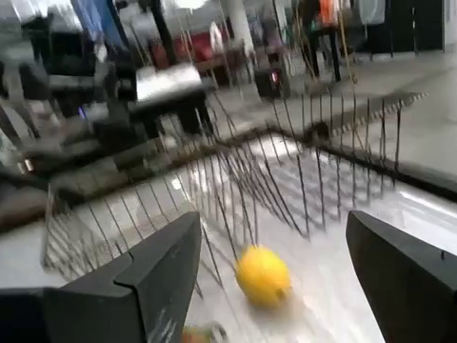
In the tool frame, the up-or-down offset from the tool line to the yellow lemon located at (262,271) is 14 centimetres down.
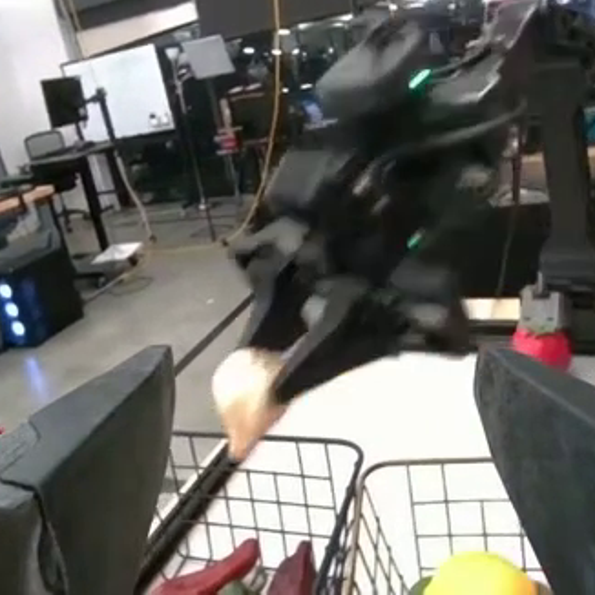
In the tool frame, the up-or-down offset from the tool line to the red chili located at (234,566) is 33 centimetres down.
